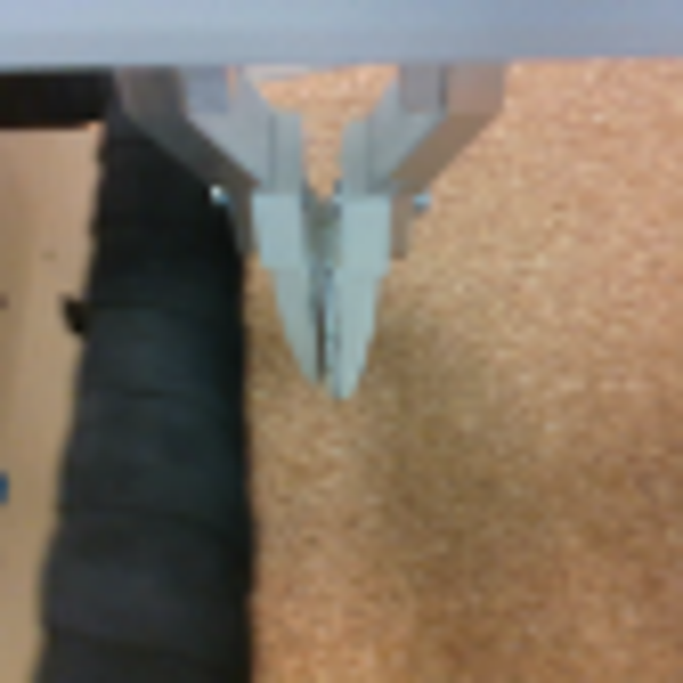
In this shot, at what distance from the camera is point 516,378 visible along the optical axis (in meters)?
0.312

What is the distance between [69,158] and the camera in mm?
390

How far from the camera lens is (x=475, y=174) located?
37.0 centimetres

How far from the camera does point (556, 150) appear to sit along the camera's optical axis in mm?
371

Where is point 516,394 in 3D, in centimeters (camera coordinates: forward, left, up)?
(30.8, -6.0, -1.9)

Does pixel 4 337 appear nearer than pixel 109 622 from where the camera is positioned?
No

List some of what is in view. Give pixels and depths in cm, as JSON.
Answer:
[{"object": "black handle", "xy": [158, 410], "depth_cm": 13.0}]

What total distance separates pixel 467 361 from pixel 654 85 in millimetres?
166

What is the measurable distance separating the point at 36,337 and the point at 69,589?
249mm

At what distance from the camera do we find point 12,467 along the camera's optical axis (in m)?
0.318

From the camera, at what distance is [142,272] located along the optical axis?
5.72 inches

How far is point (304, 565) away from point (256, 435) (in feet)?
0.176

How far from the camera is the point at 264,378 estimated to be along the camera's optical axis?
1.074 feet

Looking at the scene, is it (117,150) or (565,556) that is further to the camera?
(565,556)

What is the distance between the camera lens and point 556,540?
276 millimetres

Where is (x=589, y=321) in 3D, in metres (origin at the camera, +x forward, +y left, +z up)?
(0.320, -0.090, 0.008)

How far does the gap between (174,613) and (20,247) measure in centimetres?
29.1

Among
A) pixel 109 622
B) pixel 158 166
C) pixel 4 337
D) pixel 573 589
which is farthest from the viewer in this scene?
pixel 4 337
